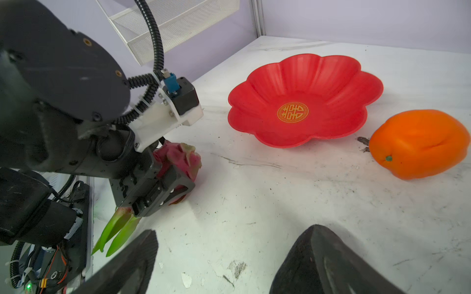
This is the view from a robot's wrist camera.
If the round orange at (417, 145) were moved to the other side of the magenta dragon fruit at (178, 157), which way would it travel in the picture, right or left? left
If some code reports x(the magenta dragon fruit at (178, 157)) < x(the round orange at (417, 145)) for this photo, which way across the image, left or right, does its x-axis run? right
